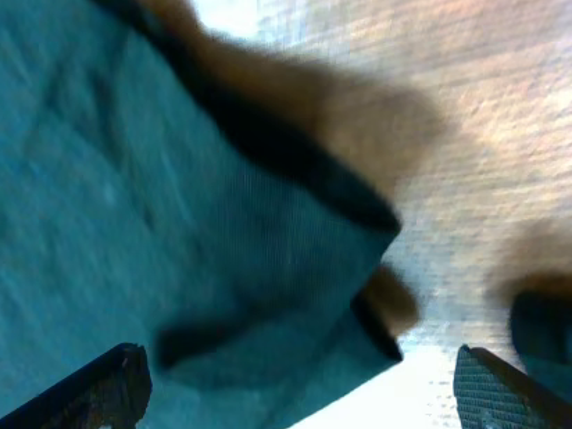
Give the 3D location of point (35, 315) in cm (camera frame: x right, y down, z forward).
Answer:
(-9.4, 3.8, 17.3)

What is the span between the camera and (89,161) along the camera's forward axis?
0.457 feet

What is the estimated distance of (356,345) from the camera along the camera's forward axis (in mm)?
124

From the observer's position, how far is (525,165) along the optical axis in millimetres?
93

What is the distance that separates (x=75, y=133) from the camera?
138mm

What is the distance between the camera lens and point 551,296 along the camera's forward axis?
0.10 m

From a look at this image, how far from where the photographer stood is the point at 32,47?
0.441 ft

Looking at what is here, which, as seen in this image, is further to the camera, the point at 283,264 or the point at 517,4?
the point at 283,264

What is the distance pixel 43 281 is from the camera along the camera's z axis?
16.5 cm

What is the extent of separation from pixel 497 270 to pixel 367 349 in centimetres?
4.1

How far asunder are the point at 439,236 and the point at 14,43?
0.14 m

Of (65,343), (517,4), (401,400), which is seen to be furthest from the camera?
(65,343)

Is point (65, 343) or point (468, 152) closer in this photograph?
point (468, 152)

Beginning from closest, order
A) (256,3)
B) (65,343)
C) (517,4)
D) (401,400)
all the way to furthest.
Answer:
(517,4) → (256,3) → (401,400) → (65,343)

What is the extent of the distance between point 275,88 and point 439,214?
50mm

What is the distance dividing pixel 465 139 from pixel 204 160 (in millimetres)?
66

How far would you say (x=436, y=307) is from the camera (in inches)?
4.41

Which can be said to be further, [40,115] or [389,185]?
[40,115]

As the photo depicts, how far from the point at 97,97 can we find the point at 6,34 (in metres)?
0.04

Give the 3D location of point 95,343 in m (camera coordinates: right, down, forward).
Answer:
(-0.068, 0.046, 0.164)

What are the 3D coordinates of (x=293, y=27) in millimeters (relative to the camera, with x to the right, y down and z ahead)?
(2, -44, 103)

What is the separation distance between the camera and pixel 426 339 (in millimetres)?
116

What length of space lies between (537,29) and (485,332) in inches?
2.73
